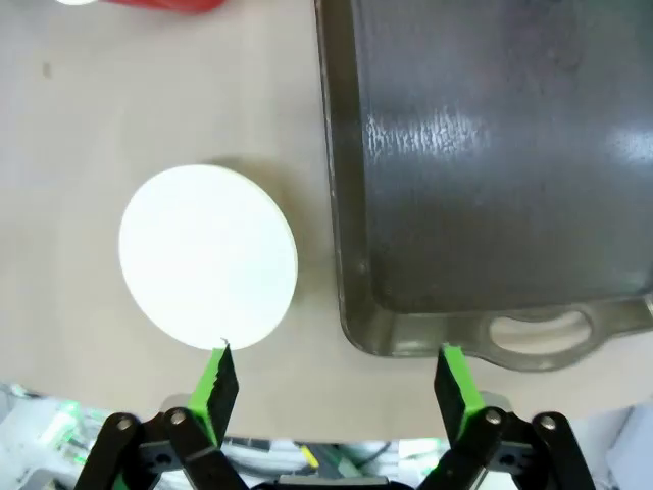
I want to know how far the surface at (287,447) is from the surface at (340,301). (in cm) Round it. The distance is about 39 centimetres.
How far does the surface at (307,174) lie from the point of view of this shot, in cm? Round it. Close to 22 centimetres.
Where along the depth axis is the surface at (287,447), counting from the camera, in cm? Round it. Its depth is about 50 centimetres.
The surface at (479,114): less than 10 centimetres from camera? Nope
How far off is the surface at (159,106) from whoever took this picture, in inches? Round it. Around 9 inches.
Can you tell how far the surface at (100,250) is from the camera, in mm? The depth is 262 millimetres.
